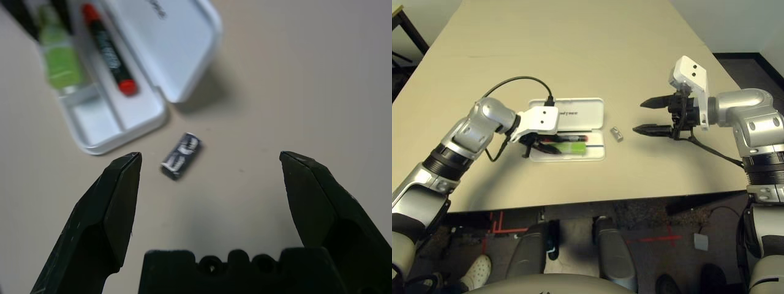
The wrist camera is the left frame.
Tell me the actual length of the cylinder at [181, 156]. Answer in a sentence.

The maximum extent of the cylinder at [181, 156] is roughly 4.3 cm.

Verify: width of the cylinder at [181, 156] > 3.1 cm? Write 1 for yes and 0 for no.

0

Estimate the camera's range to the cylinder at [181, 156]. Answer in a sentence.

The cylinder at [181, 156] is at a depth of 21.3 cm.

